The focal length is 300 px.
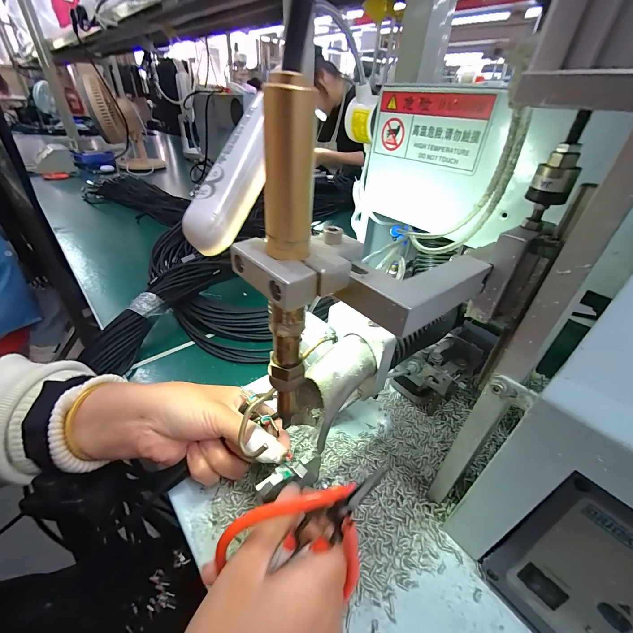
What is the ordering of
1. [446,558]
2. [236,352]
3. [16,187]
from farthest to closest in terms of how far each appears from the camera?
[16,187], [236,352], [446,558]

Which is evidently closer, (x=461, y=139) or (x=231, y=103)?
(x=461, y=139)

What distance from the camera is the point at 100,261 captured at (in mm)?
1452

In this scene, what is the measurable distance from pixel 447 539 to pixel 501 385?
0.14 m

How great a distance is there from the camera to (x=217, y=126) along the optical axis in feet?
4.15

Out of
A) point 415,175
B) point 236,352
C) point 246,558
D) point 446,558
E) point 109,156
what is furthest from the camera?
point 109,156

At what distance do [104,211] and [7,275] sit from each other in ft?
1.55

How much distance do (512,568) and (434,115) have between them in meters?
0.31

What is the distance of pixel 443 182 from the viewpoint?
0.791 ft

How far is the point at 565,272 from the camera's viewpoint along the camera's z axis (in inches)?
4.78

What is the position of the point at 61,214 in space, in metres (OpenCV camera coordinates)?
(-1.133, -0.451, 1.351)

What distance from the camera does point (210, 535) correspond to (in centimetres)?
21.3

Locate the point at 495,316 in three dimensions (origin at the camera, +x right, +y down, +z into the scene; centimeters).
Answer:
(9.1, 0.0, 15.4)

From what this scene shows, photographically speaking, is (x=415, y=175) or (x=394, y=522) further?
(x=415, y=175)

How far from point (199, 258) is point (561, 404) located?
0.42 metres

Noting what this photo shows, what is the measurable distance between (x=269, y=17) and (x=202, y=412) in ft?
2.99

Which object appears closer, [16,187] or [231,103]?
[16,187]

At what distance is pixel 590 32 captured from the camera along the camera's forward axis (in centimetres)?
9.7

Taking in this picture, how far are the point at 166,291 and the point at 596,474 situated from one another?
1.423ft

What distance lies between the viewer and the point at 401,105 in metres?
0.24

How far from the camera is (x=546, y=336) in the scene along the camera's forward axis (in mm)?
136

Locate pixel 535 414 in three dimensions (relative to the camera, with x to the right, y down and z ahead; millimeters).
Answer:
(104, 46, 145)

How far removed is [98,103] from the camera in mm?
1214
